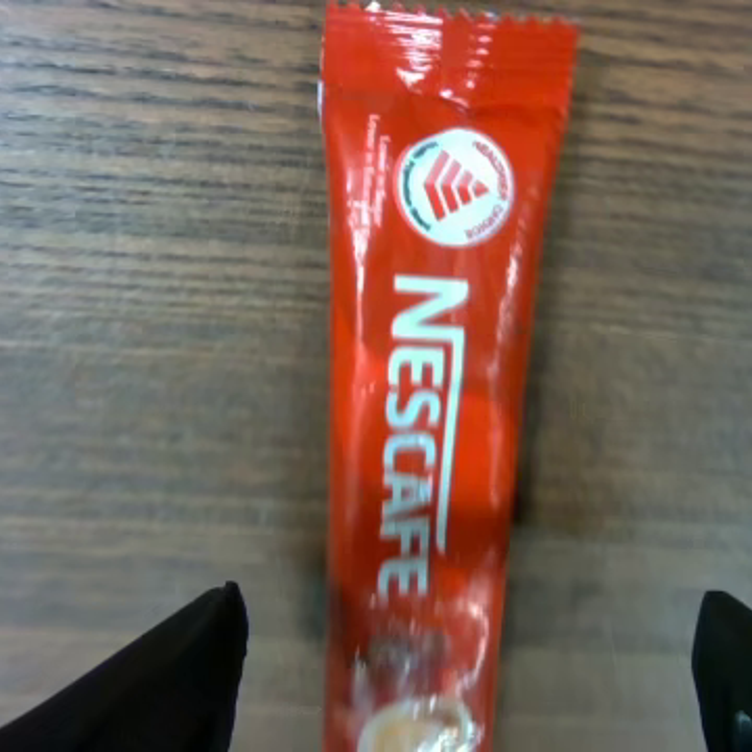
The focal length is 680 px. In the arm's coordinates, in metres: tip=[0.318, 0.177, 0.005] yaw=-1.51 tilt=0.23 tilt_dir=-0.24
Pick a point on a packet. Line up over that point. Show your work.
Packet: at (445, 84)
Where the gripper would land: (466, 608)
Error right in the image ~ -0.003 m
Error up in the image ~ 0.072 m
Image right, in the arm's axes = (cos(yaw), sin(yaw)) = (cos(-1.51), sin(-1.51)) = (0.061, -0.998)
Image up, in the arm's axes = (-sin(yaw), cos(yaw)) = (0.998, 0.061)
Move = error right * image right + error up * image up = -0.003 * (0.061, -0.998) + 0.072 * (0.998, 0.061) = (0.072, 0.007) m
New position = tip + move = (0.318, 0.177) + (0.072, 0.007) = (0.390, 0.184) m
Length of the move = sqrt(0.072**2 + 0.007**2) = 0.072 m
Lined up already (within 0.02 m)? 0.072 >= 0.02, so no
